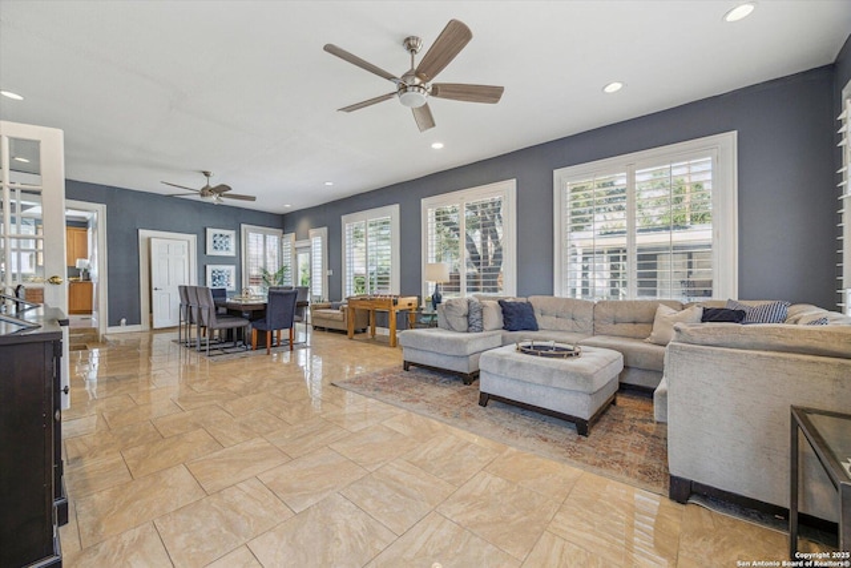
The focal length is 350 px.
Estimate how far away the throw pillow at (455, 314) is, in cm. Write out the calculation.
Opposite edges: (454, 297), (454, 331)
True size ≈ 39.7 cm
Size in pixels = 331 - 297 = 34 px
Depth = focal length × true size / size in pixels = 350 × 39.7 / 34 = 408.7 cm
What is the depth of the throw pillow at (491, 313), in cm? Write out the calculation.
Opposite edges: (491, 299), (493, 330)
True size ≈ 37.6 cm
Size in pixels = √((493 - 491)² + (330 - 299)²) = 31 px
Depth = focal length × true size / size in pixels = 350 × 37.6 / 31 = 424.5 cm
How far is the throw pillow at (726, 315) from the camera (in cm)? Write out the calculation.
Opposite edges: (701, 314), (745, 315)
True size ≈ 37.7 cm
Size in pixels = √((745 - 701)² + (315 - 314)²) = 44 px
Depth = focal length × true size / size in pixels = 350 × 37.7 / 44 = 299.9 cm
